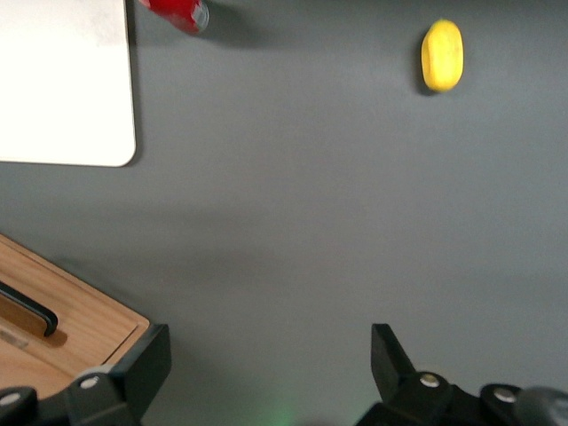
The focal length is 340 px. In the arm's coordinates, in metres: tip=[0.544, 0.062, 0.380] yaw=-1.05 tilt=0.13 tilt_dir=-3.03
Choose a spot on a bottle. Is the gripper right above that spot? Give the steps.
Bottle: pixel (188, 15)
Spot straight below the gripper: (295, 187)
Error right in the image ≈ -0.126 m
Error up in the image ≈ 0.228 m
Image right, in the arm's axes = (cos(yaw), sin(yaw)) = (cos(-1.05), sin(-1.05)) = (0.498, -0.867)
Image up, in the arm's axes = (-sin(yaw), cos(yaw)) = (0.867, 0.498)
Move = error right * image right + error up * image up = -0.126 * (0.498, -0.867) + 0.228 * (0.867, 0.498) = (0.135, 0.223) m
Goal = tip + move = (0.544, 0.062) + (0.135, 0.223) = (0.679, 0.285) m
Length of the move = sqrt(0.135^2 + 0.223^2) = 0.261 m
Lined up (within 0.02 m)? 0.261 >= 0.02, so no
